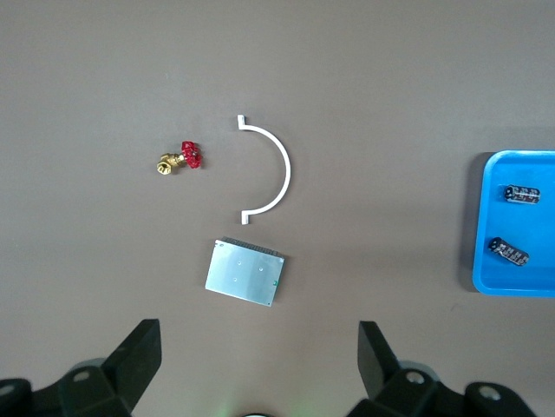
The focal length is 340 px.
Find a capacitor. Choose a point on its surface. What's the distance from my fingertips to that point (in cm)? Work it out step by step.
Where the fingertips would meet: at (259, 339), depth ≈ 16.4 cm
Capacitor: at (498, 247), depth ≈ 60.1 cm
Ahead = object depth - fingertip depth = 60.1 - 16.4 = 43.7 cm
Right of the fingertips ≈ 40.3 cm
Down from the fingertips ≈ 0.1 cm
Distance = √(ahead² + right² + down²) = √(43.7² + 40.3² + 0.1²) = 59.4 cm
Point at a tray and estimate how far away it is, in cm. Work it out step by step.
Position in the image: (525, 225)
Edge pixels: (513, 150), (513, 295)
Size in pixels = 295 - 150 = 145 px
Physical size ≈ 26.2 cm
Distance from the camera = focal length · physical size / size in pixels = 340 · 26.2 / 145 = 61.4 cm
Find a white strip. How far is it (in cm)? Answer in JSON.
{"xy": [245, 213], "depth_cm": 61.9}
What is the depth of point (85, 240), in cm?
66.9
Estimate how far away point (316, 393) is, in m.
0.694
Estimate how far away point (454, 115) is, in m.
0.598
